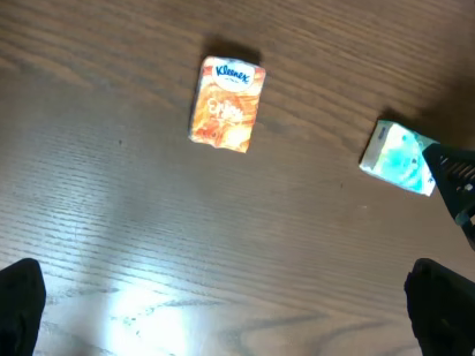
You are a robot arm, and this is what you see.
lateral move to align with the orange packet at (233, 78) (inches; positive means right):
+0.4
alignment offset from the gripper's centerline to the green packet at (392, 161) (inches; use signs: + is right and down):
(+6.4, +3.7)
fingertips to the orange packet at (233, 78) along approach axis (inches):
9.2
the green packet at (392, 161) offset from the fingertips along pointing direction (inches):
9.6
